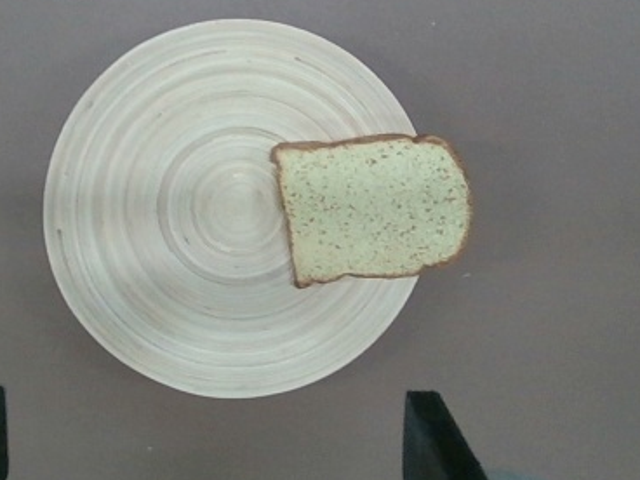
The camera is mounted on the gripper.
> For the part of the plate near (x=166, y=240) to be kept by the crop, which half of the frame should be trimmed off, left or right?
Right.
> If you counted objects on each side of the photo's vertical midline, which side's count, right or left, would leave out the plate near (x=166, y=240)?
Right.
